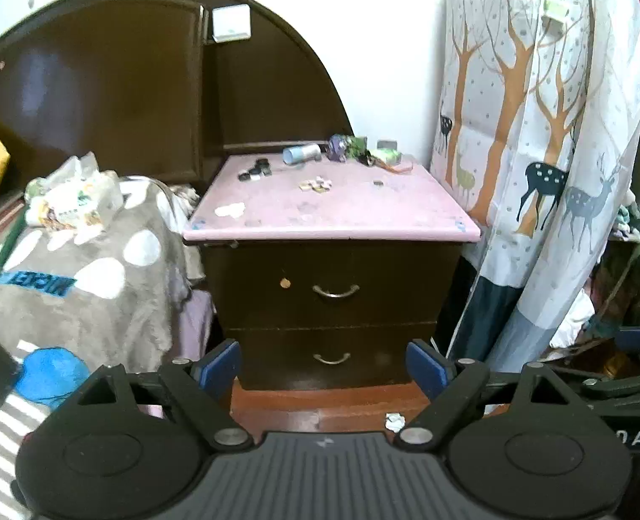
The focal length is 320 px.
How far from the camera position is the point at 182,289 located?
52.2 centimetres

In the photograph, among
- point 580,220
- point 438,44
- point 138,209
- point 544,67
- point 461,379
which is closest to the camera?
point 461,379

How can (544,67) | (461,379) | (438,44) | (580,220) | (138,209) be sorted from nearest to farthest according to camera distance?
(461,379), (544,67), (580,220), (138,209), (438,44)

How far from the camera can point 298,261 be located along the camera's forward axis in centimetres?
49.0

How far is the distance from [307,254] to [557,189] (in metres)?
0.412

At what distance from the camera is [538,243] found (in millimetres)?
441

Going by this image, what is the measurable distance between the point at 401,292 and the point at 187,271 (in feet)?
1.275

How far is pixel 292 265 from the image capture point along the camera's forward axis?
49.5cm

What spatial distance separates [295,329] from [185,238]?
0.883 feet

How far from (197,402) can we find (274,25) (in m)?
0.735

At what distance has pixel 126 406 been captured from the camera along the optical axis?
0.061 m

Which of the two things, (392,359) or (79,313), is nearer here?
(79,313)

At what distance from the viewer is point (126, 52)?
1.547 feet

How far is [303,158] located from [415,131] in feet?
1.012

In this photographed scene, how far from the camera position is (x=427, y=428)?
0.060 m

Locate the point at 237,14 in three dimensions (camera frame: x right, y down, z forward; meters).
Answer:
(-0.183, -0.538, 0.520)

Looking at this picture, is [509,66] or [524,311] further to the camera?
[524,311]

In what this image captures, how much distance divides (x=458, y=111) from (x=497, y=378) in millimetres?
545

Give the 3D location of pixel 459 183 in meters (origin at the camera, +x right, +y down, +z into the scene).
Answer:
(0.255, -0.141, 0.528)

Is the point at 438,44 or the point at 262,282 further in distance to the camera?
the point at 438,44

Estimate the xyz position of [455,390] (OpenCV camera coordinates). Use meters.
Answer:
(0.037, 0.035, 0.075)

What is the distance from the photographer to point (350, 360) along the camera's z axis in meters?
0.661

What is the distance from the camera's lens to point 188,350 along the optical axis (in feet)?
1.604
